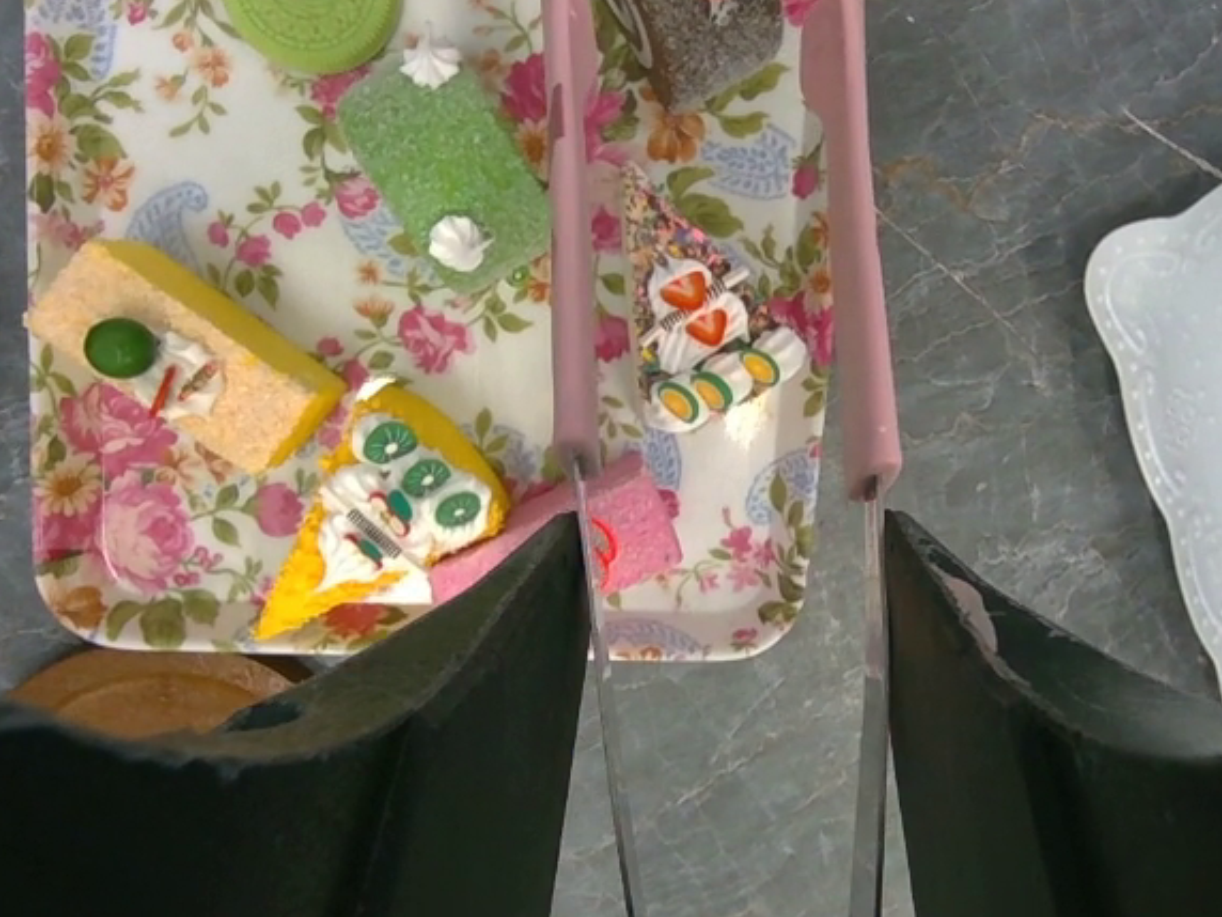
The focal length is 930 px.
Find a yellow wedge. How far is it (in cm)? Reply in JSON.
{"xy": [383, 514], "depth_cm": 23.1}
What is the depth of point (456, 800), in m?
0.077
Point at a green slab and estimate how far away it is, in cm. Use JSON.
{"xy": [447, 161], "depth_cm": 21.4}
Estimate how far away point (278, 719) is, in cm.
7.4
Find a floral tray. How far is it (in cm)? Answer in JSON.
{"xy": [84, 54], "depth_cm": 23.9}
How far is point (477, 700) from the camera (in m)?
0.083
